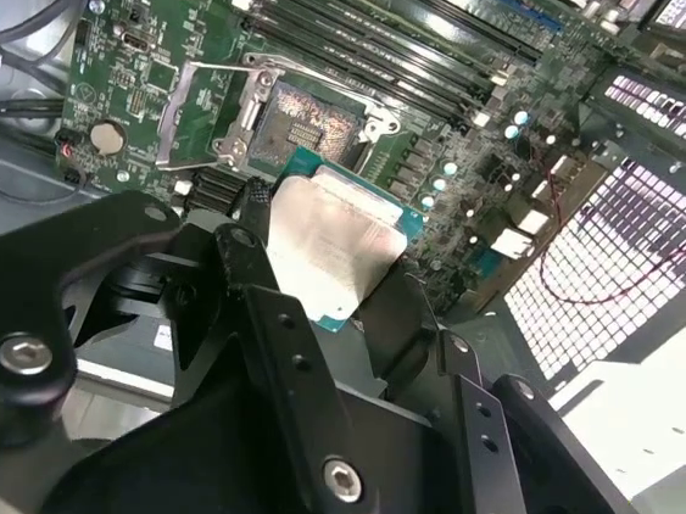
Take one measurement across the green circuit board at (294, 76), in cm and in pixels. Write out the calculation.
Physical size ~ 27.7 cm
Endpoints: (100, 6), (536, 165)
Size in the image = sqrt((536 - 100)**2 + (165 - 6)**2) = 464 px
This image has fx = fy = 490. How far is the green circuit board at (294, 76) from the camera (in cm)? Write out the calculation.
Depth = focal length * physical size / size in the image = 490 * 27.7 / 464 = 29.3 cm
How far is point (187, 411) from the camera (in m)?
0.070
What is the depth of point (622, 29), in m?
0.208
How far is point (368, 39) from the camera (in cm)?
26.7
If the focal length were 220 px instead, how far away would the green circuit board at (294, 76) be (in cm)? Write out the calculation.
Depth = focal length * physical size / size in the image = 220 * 27.7 / 464 = 13.1 cm
